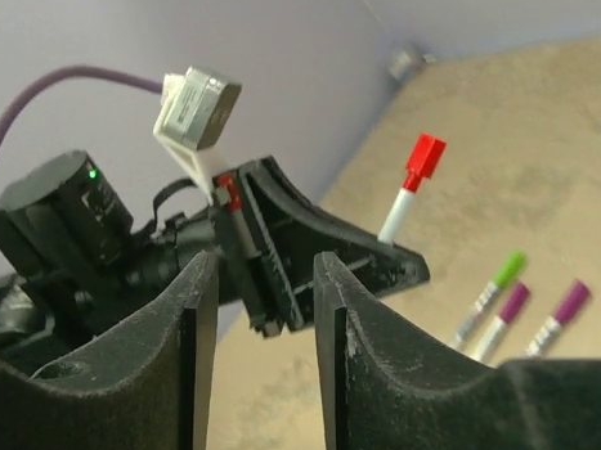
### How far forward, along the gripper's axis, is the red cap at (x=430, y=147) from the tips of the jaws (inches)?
5.5 inches.

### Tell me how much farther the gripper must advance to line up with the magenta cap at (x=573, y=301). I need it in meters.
0.148 meters.

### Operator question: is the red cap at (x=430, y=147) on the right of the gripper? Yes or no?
Yes.

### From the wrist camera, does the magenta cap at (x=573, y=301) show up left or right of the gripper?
Right.

